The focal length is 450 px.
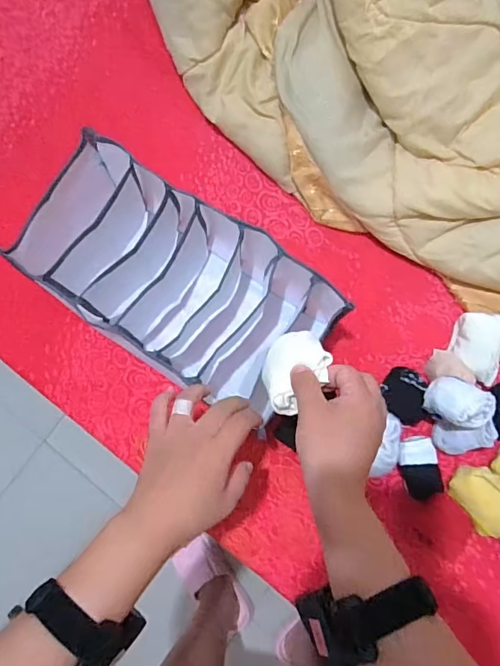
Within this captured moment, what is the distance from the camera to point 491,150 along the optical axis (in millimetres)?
552

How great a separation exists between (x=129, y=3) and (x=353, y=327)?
0.586 metres

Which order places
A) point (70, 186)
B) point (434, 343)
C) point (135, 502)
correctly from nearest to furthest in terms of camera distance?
point (135, 502)
point (70, 186)
point (434, 343)

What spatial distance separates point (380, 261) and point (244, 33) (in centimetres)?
35.1

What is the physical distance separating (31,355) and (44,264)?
14.3cm

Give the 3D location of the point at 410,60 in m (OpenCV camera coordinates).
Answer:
(0.184, -0.313, 0.515)

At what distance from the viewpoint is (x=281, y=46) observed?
0.562 m

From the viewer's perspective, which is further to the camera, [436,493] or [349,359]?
[349,359]

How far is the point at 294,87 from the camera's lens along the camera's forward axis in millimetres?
555

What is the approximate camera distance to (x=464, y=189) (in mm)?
540

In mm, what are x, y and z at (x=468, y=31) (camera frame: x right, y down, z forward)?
(260, -360, 537)

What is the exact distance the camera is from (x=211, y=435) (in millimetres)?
387

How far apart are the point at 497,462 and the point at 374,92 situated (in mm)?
471

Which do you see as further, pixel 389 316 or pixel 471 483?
pixel 389 316

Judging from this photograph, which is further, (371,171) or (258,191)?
(258,191)

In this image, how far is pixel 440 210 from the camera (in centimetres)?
54.4

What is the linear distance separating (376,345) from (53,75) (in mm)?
605

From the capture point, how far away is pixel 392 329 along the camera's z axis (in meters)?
0.591

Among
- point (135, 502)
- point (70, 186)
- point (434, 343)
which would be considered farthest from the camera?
point (434, 343)

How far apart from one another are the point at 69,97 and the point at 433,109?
0.500 m

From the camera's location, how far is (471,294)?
1.938ft

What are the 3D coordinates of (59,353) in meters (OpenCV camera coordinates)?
(-0.251, 0.026, 0.582)

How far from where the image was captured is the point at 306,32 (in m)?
0.560
